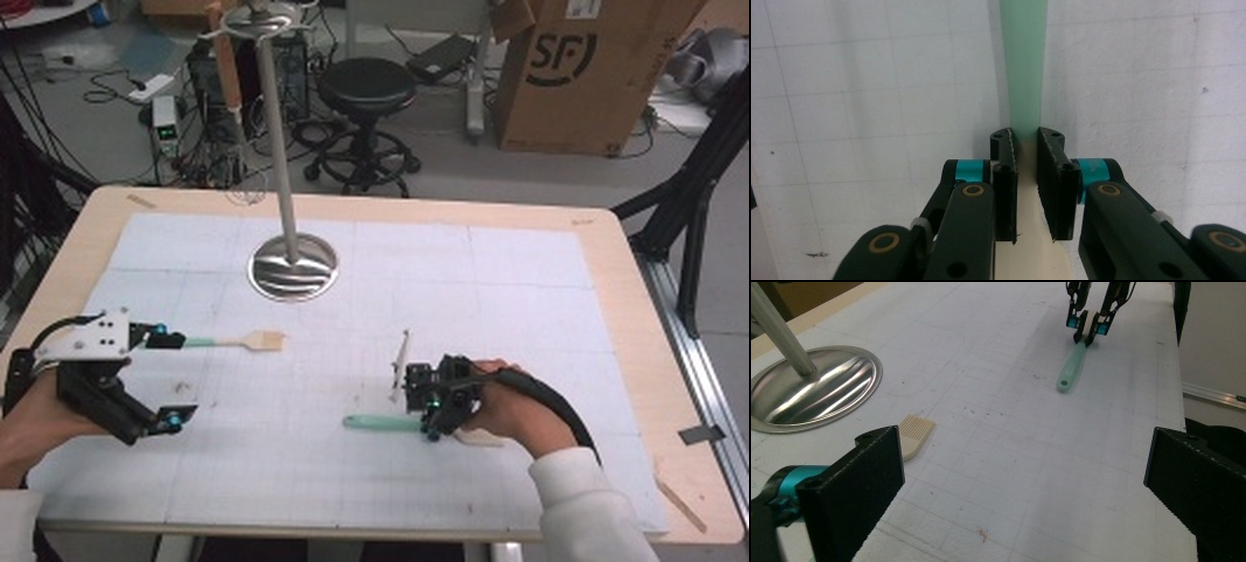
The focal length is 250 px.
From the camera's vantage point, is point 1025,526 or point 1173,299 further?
point 1173,299

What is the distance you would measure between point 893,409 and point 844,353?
4.99 inches

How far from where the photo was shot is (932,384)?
29.3cm

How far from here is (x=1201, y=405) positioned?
1.164 meters

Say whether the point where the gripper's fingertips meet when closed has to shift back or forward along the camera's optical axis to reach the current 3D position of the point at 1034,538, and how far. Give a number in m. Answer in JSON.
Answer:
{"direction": "forward", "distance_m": 0.071}

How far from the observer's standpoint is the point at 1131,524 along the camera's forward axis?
0.192 m

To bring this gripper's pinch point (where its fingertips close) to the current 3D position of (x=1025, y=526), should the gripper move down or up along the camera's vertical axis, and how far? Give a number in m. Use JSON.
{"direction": "down", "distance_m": 0.071}

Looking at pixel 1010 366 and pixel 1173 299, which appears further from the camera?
pixel 1173 299

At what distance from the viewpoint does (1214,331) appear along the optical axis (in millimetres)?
1057

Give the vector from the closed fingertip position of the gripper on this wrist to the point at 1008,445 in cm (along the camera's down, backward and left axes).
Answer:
(1.5, -12.4, 0.1)

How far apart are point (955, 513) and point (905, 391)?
156 millimetres

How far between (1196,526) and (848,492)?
0.098m

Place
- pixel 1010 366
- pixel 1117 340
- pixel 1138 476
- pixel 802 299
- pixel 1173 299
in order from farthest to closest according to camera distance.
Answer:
pixel 802 299 → pixel 1173 299 → pixel 1117 340 → pixel 1010 366 → pixel 1138 476

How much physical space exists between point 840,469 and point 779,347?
26.7 cm

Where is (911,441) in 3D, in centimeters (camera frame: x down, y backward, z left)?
(1.8, -23.4, 8.1)

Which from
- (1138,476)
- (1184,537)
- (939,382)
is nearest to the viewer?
(1184,537)

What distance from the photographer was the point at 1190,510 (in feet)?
0.248

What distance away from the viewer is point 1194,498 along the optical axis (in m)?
0.074

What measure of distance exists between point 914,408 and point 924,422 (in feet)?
0.084

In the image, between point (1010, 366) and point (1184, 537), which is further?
point (1010, 366)

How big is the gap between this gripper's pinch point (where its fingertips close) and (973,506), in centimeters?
10.9

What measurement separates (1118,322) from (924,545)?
40.3cm

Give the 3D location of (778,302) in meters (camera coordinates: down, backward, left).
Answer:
(-0.615, -1.299, 1.134)

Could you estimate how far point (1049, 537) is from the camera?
0.608 ft

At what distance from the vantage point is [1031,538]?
18.5cm

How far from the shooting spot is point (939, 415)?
0.857ft

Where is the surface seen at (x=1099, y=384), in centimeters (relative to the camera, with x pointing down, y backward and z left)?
(-4.4, -29.7, -11.8)
